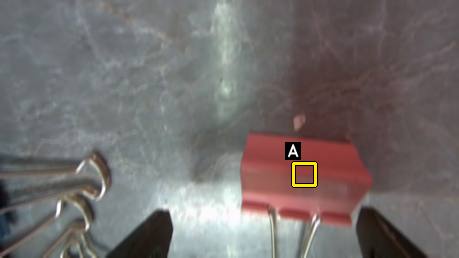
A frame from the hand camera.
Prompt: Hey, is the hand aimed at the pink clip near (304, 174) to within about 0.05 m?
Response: yes

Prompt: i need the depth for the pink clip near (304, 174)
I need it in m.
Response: 0.086

